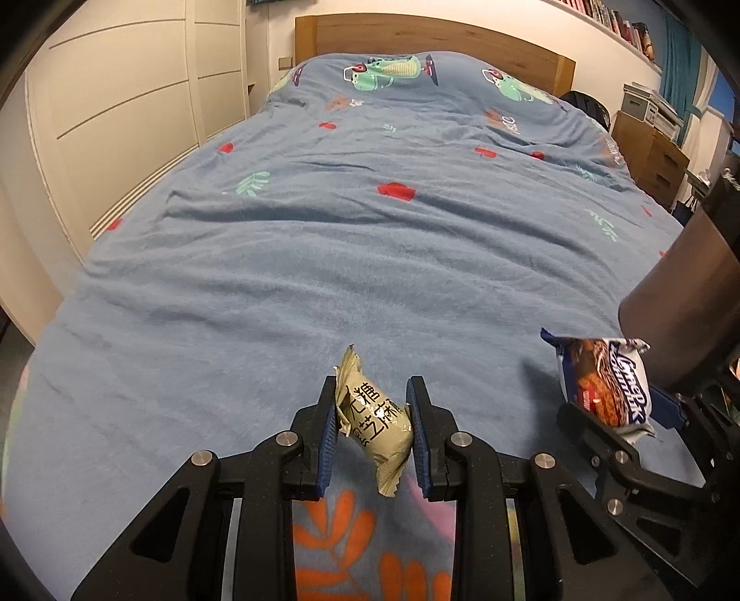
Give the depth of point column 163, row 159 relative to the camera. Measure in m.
0.685 m.
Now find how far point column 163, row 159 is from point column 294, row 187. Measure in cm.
82.8 cm.
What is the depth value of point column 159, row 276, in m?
0.222 m.
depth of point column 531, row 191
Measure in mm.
352 mm.
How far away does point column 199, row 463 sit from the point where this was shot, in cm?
6.1 cm.
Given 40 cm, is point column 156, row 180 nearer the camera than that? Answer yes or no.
No.
